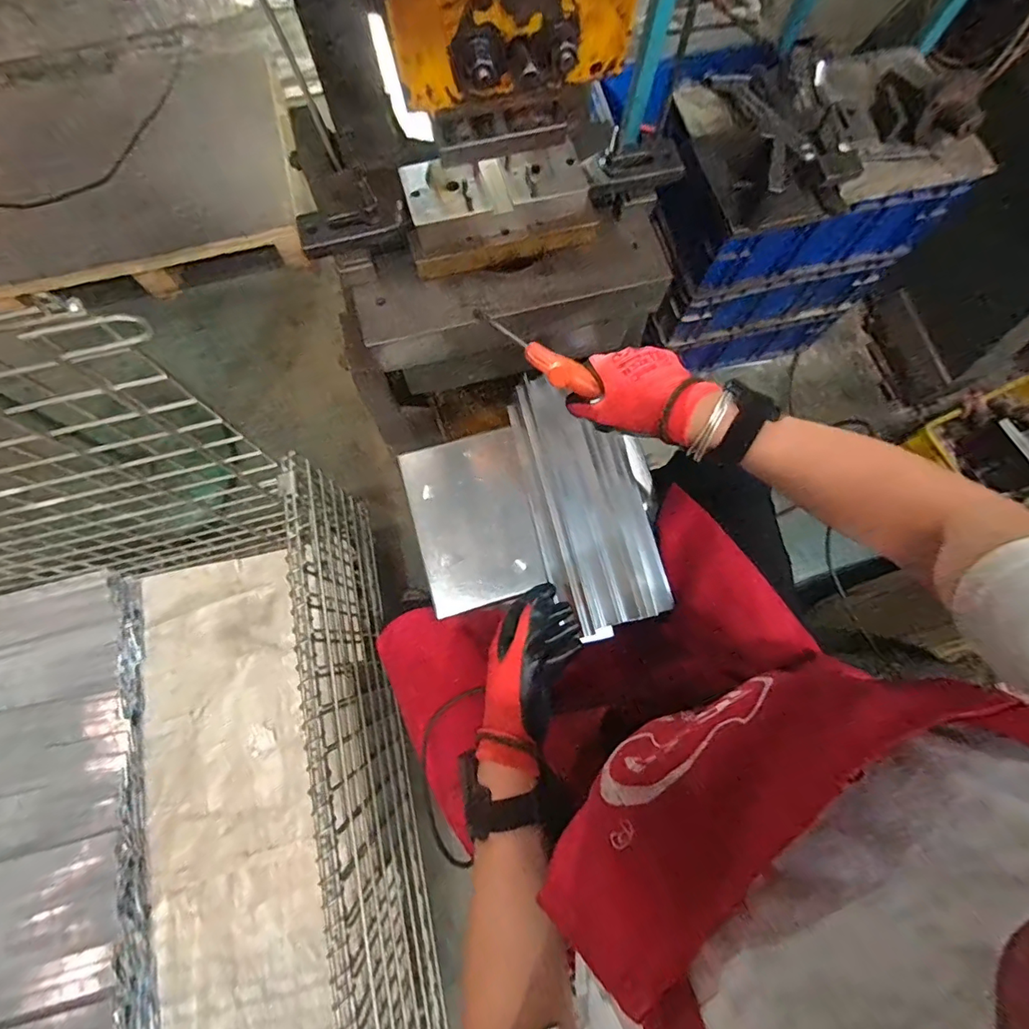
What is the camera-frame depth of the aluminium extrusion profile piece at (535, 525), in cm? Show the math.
Edges: (536, 377), (599, 641)
True span across the view ~ 34.7 cm
Apparent span = sqrt((599 - 536)**2 + (641 - 377)**2) = 271 px
Focal length ~ 490 px
Distance from the camera = focal length * true span / apparent span = 490 * 34.7 / 271 = 62.7 cm
